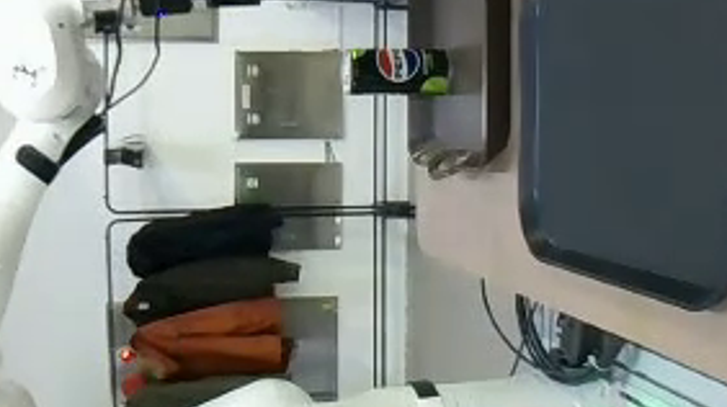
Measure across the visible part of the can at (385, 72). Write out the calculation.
Actual size ≈ 11.0 cm
Opposite edges: (349, 72), (449, 72)
Apparent size = 449 - 349 = 100 px
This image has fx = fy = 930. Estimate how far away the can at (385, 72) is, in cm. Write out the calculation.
Distance from the camera = focal length · actual size / apparent size = 930 · 11.0 / 100 = 102.3 cm
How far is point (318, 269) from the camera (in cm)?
428.2
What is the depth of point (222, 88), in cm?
400.2
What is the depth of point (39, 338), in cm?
400.3
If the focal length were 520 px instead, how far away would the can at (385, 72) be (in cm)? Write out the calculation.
Distance from the camera = focal length · actual size / apparent size = 520 · 11.0 / 100 = 57.2 cm
